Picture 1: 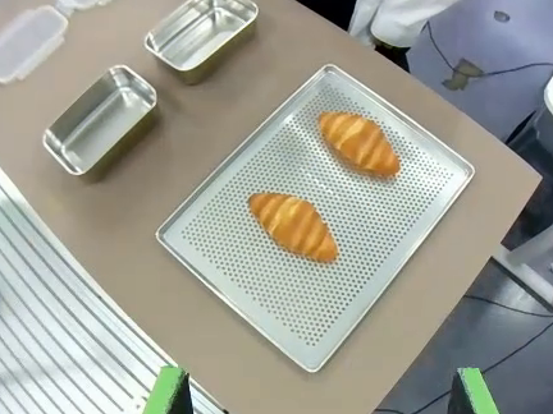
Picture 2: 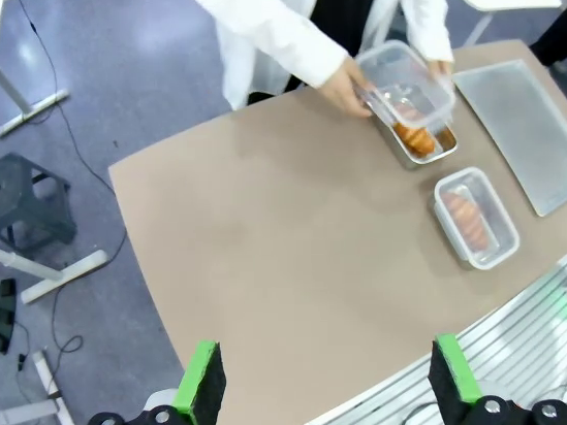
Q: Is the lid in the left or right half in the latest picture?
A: right
